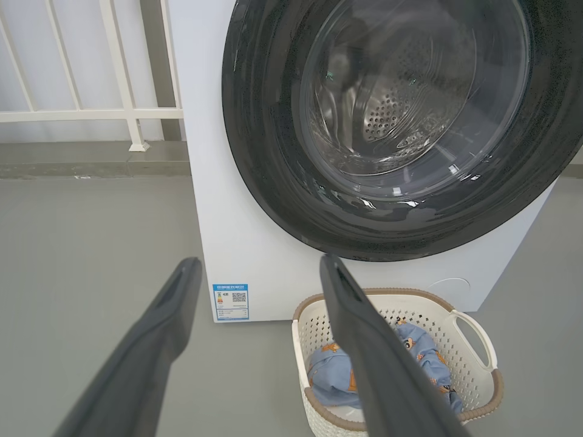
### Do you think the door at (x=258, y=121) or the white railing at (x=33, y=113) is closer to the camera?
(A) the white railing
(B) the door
B

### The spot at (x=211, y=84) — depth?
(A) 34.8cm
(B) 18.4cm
A

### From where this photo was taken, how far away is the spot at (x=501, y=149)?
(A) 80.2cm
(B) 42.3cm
B

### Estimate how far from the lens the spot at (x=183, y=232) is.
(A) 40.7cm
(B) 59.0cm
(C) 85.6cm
C

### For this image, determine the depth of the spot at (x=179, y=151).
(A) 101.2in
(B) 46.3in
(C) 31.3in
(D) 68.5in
B

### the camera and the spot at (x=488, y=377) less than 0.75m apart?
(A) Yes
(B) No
A

